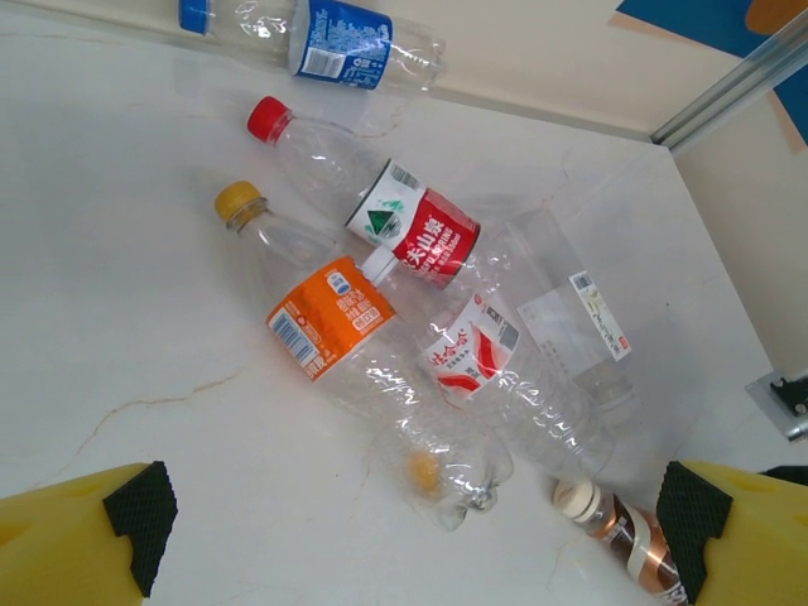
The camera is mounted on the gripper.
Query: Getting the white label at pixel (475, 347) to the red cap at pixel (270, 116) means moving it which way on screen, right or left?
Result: left
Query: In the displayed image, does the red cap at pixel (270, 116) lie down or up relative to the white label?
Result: up
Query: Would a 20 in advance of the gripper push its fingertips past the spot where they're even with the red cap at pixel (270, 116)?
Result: yep
